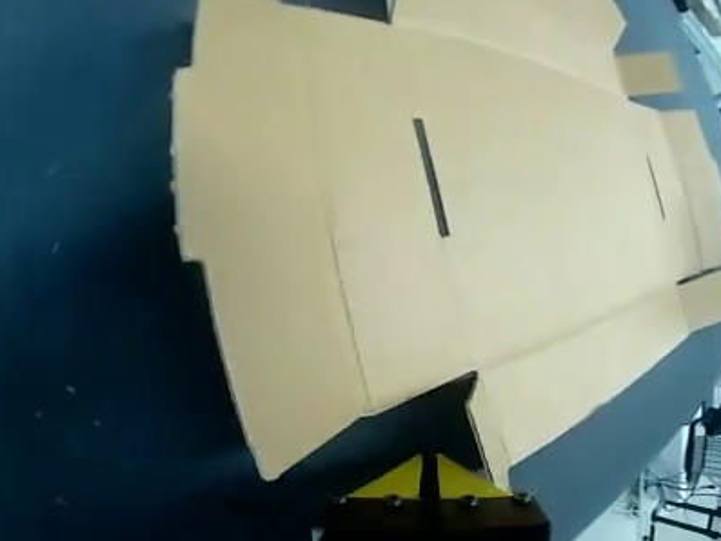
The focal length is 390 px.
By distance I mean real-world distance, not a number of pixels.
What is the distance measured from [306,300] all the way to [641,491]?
195.1 centimetres

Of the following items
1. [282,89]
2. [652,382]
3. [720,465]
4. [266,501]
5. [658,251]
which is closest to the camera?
[266,501]

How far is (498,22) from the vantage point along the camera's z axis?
0.16m

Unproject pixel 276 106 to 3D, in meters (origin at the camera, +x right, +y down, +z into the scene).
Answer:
(-0.027, -0.051, 0.109)

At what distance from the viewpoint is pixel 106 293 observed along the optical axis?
0.08 m

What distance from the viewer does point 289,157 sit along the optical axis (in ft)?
0.36

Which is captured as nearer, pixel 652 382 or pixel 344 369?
pixel 344 369

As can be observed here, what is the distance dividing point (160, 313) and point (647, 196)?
10.39 inches

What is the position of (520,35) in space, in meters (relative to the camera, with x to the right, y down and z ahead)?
(0.077, -0.131, 0.164)

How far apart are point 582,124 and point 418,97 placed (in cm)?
10.7

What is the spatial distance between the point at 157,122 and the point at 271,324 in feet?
0.23

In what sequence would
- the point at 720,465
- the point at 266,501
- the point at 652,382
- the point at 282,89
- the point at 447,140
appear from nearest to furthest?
the point at 266,501 → the point at 282,89 → the point at 447,140 → the point at 652,382 → the point at 720,465

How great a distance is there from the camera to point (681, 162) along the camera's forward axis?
0.22 meters

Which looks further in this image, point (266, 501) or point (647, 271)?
point (647, 271)

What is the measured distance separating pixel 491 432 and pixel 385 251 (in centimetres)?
7.0

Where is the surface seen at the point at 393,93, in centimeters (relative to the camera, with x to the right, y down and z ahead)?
(0.9, -6.4, 12.6)

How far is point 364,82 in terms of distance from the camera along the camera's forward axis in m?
0.12

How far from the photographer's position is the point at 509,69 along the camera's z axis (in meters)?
0.15

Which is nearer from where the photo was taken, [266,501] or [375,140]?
[266,501]

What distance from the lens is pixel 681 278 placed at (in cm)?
20.3

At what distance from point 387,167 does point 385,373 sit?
6.4cm

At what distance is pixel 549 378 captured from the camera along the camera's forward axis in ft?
0.44

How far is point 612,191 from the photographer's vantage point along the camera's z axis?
17.5cm
